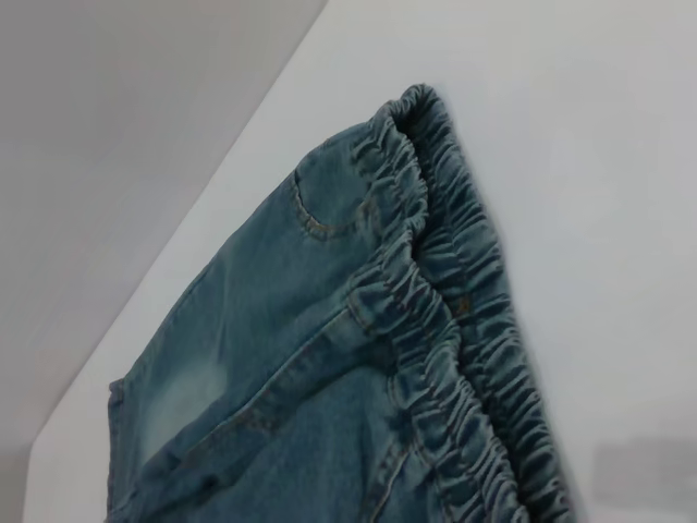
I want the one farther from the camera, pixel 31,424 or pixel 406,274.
pixel 31,424
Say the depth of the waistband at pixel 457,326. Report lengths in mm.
283
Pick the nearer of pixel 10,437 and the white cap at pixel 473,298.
white cap not visible
